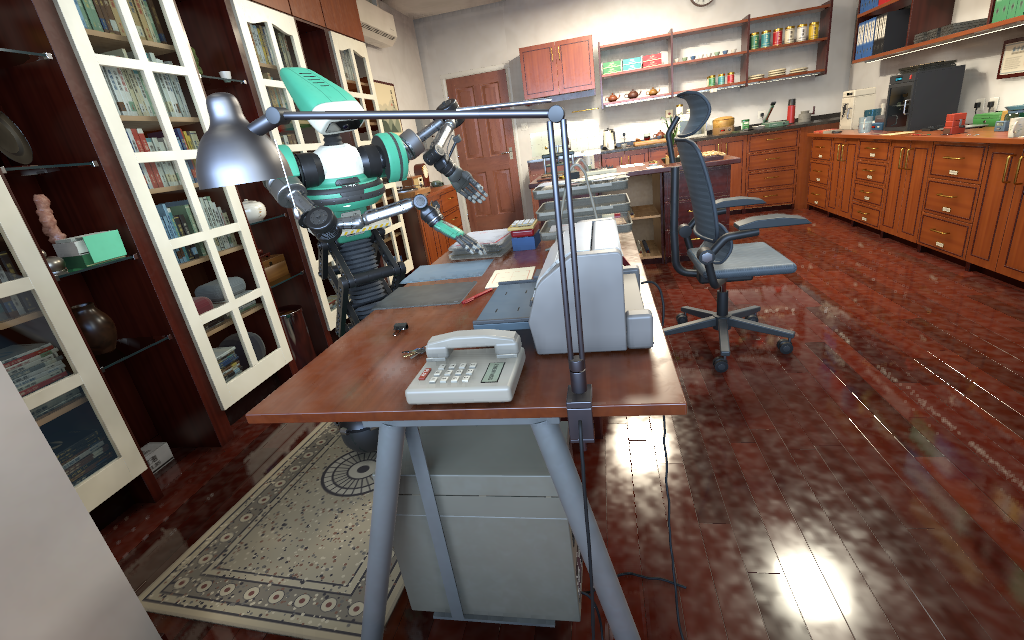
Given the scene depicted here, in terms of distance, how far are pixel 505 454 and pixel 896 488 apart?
1.283m

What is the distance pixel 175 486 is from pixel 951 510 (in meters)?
2.738

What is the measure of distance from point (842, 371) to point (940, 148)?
216.5cm

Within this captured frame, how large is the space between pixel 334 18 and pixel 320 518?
134.70 inches

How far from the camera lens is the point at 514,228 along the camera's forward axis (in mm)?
1817

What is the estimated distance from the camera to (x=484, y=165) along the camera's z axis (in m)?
6.294

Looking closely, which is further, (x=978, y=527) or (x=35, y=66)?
(x=35, y=66)

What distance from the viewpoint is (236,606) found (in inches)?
53.48

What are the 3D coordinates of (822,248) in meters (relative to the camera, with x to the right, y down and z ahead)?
(2.523, -0.581, 3.810)

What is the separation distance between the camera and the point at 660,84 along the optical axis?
5.581 m

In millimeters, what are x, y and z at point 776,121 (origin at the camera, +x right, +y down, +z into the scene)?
(3022, -2268, 5359)

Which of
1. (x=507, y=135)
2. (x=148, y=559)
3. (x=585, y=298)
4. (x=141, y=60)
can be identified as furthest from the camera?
(x=507, y=135)

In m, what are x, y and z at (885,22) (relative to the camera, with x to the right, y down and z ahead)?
(3.234, -2.576, 4.061)

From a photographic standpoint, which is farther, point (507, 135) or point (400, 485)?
point (507, 135)

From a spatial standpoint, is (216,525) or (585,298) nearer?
(585,298)

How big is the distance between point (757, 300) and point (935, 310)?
33.56 inches

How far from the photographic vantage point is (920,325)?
238.2cm

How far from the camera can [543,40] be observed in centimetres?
561.8

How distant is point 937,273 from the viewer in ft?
9.809

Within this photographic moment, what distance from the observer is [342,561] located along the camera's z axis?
146.0cm

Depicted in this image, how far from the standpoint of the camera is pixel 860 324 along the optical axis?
97.69 inches

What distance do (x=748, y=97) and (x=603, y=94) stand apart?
5.484 feet

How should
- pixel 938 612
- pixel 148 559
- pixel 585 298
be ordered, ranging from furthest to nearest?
pixel 148 559 → pixel 938 612 → pixel 585 298
